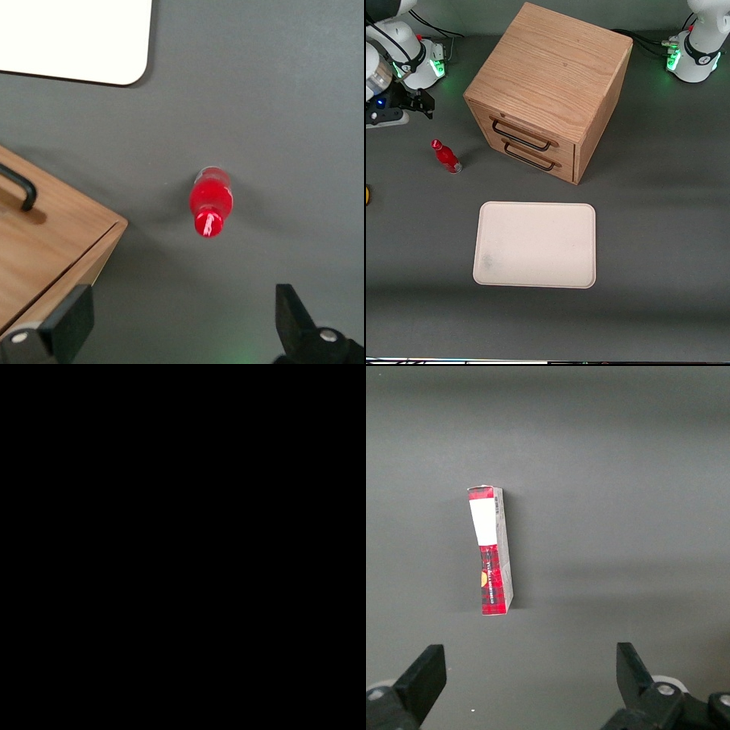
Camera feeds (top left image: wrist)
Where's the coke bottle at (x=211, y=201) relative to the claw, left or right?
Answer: Compared with the jaws, the coke bottle at (x=211, y=201) is off to the right.
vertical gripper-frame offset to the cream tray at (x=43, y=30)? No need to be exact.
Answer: The TCP, moving up or down in the tool frame to center on the cream tray at (x=43, y=30), needs to go 23 centimeters up.
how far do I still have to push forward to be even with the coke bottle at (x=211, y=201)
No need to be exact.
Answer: In the pointing direction, the distance still to close between the jaws and the coke bottle at (x=211, y=201) is 18 centimeters.
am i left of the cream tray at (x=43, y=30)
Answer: Nope.
